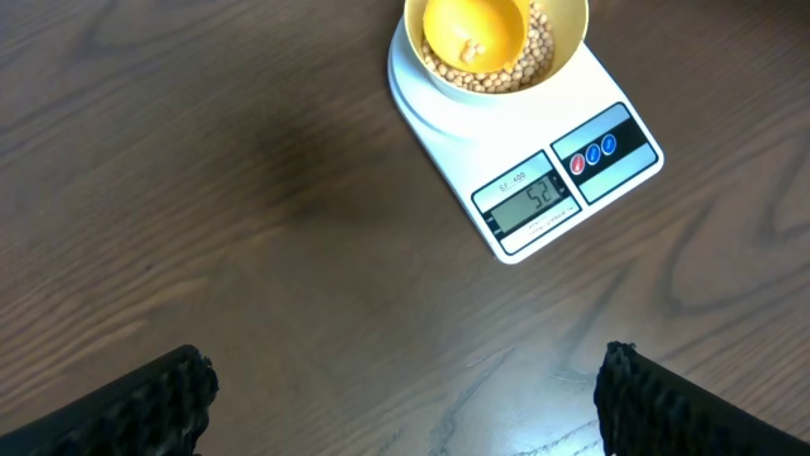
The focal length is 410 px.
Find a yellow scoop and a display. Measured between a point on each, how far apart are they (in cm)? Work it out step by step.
Yellow scoop: pixel (487, 23), depth ≈ 26.9 cm
Display: pixel (538, 195), depth ≈ 31.1 cm
Offset across the image ≈ 11.9 cm
Depth offset = 31.1 - 26.9 = 4.2 cm
Straight-line distance = √(offset across the image² + depth offset²) = √(11.9² + 4.2²) = 12.6 cm
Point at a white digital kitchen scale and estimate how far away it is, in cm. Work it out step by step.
Position in the image: (538, 160)
Opposite edges: (433, 159), (592, 55)
Size in pixels = √((592 - 433)² + (159 - 55)²) = 190 px
True size ≈ 15.1 cm
Depth = focal length × true size / size in pixels = 410 × 15.1 / 190 = 32.6 cm
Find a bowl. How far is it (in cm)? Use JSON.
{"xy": [566, 19], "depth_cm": 28.5}
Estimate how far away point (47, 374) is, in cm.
32.2
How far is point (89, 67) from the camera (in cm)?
36.9
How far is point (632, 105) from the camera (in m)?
0.336
